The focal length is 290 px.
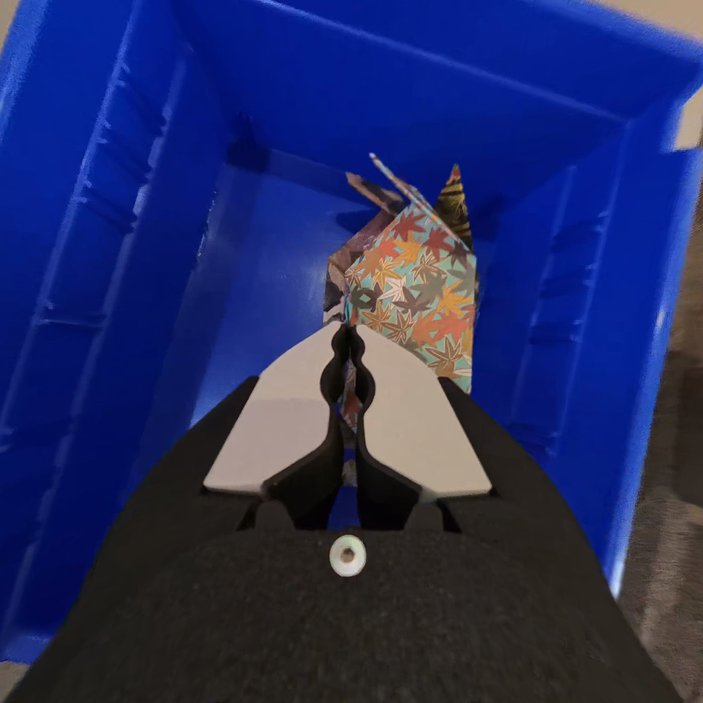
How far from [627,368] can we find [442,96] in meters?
0.133

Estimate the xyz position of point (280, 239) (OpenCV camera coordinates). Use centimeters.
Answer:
(-4.5, -7.1, 18.8)

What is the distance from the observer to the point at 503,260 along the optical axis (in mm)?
181

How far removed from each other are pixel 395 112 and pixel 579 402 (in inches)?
6.03

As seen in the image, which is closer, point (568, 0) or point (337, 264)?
point (568, 0)

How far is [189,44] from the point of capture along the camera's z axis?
0.135 metres

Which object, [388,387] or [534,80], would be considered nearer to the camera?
[388,387]

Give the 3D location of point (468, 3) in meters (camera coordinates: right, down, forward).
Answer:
(0.040, -0.118, 0.100)

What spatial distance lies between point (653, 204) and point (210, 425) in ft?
0.536

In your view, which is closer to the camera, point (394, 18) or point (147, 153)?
point (394, 18)

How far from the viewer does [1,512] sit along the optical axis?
11.0cm

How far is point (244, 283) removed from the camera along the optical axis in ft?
0.607

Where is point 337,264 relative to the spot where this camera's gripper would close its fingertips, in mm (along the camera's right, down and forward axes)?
(-7, -36, 16)

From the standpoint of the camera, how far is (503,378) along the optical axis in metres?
0.156

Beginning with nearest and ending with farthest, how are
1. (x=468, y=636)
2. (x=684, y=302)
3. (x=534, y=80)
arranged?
(x=468, y=636) < (x=534, y=80) < (x=684, y=302)

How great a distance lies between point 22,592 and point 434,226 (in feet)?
0.786

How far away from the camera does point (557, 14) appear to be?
0.097 meters

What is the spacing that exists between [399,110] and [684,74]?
102 millimetres

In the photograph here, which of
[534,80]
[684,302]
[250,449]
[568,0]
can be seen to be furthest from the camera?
[684,302]

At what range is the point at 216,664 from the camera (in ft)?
0.126

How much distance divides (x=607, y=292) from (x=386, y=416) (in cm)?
10.2

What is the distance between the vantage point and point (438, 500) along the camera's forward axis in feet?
0.203

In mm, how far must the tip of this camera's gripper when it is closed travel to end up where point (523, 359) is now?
86

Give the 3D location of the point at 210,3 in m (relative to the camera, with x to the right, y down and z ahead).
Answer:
(-0.056, -0.139, 0.118)

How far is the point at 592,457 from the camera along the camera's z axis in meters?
0.103

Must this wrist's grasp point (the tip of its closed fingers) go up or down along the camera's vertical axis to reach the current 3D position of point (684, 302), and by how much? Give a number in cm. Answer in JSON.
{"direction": "up", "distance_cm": 14.9}

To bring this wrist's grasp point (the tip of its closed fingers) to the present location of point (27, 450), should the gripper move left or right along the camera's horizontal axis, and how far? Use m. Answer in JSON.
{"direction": "left", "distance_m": 0.123}
